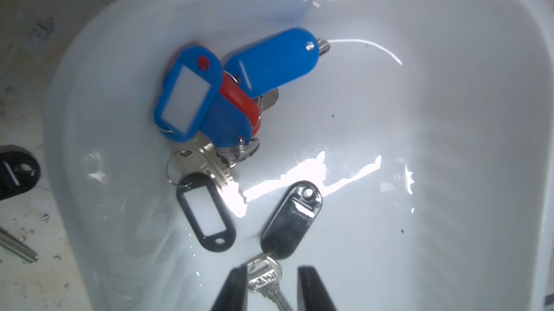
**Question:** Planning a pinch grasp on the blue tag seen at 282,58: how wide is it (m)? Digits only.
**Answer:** 0.021

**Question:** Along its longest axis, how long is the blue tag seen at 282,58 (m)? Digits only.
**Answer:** 0.041

